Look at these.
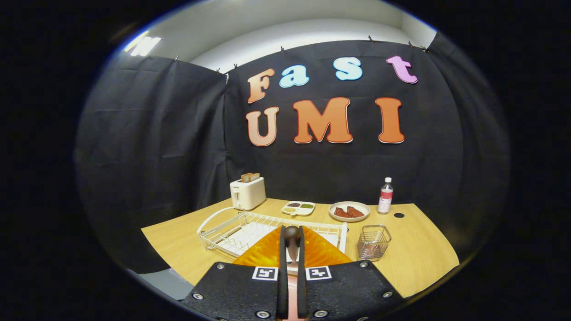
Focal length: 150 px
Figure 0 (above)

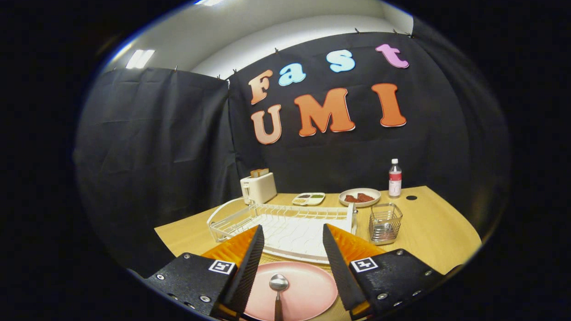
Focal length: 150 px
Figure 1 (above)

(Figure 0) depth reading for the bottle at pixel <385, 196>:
51.6 centimeters
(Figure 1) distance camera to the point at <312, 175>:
87.5 centimeters
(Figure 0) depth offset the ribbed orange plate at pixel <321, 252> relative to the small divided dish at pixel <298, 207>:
-59.2 centimeters
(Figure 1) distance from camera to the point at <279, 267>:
24.7 centimeters
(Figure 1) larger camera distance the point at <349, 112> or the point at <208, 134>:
The point at <208, 134>
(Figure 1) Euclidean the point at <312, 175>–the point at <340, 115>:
43.0 centimeters
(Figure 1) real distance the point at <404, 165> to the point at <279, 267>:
74.7 centimeters
